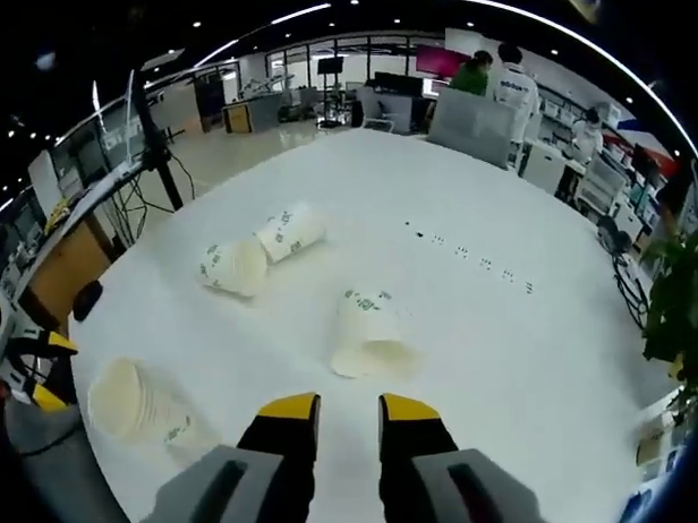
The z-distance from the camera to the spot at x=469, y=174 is 59.1 cm.
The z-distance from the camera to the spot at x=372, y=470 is 14.4 cm.
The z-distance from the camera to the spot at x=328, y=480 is 13.6 cm.
